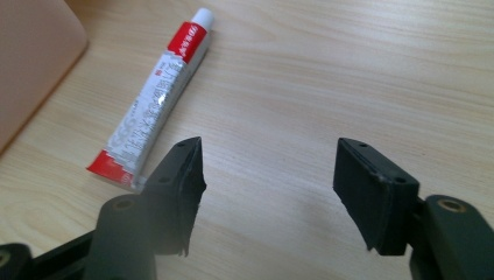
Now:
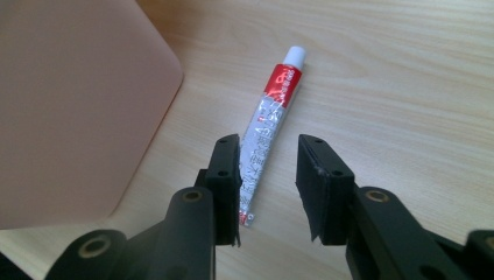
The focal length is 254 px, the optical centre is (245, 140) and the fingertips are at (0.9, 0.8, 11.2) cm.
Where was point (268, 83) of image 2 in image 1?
[172, 40]
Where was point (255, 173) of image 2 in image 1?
[147, 127]
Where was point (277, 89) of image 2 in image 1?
[179, 44]
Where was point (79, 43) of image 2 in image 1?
out of view
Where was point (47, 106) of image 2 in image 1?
out of view
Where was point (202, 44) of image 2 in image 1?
[113, 15]
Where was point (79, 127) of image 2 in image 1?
out of view
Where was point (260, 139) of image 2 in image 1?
[155, 93]
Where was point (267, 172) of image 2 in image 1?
[163, 131]
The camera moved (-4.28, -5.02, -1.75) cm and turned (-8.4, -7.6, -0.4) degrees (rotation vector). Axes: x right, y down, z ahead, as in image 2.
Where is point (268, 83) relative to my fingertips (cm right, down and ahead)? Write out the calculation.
Match in image 1: (172, 40)
Lens distortion: small
Without the rotation = (172, 40) rotated by (8.4, 7.6, 0.4) degrees = (204, -3)
Parallax in y = -3 - 83 = -86 px
Pixels from centre = -3 - 140 = -143 px
Depth = (focal length * move down - pixels from centre * move ahead) / parallax = (254 * (-5.02) - (-143) * (-1.75)) / (-86) = (-1275.08 - 250.25) / (-86) = -1525.33 / (-86) = 17.7 cm
Right of the camera = (x - centre x) * depth / focal length = (268 - 245) * 17.7 / 254 = 1.6 cm
Down from the camera = (y - centre y) * depth / focal length = (83 - 140) * 17.7 / 254 = -4.0 cm
Offset = (right, down, depth) - fingertips = (1.6, -4.0, 17.7) - (0.9, 0.8, 11.2) = (0.7, -4.8, 6.5) cm
Would closing now pinch that exact spot? no
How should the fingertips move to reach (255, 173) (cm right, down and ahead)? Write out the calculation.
Match in image 1: (147, 127)
Lens distortion: small
Without the rotation = (147, 127) rotated by (8.4, 7.6, 0.4) degrees = (183, 90)
Parallax in y = 90 - 173 = -83 px
Pixels from centre = 90 - 140 = -50 px
Depth = (focal length * move down - pixels from centre * move ahead) / parallax = (254 * (-5.02) - (-50) * (-1.75)) / (-83) = (-1275.08 - 87.5) / (-83) = -1362.58 / (-83) = 16.4 cm
Right of the camera = (x - centre x) * depth / focal length = (255 - 245) * 16.4 / 254 = 0.6 cm
Down from the camera = (y - centre y) * depth / focal length = (173 - 140) * 16.4 / 254 = 2.1 cm
Offset = (right, down, depth) - fingertips = (0.6, 2.1, 16.4) - (0.9, 0.8, 11.2) = (-0.3, 1.3, 5.2) cm
Would closing now pinch that exact spot? no
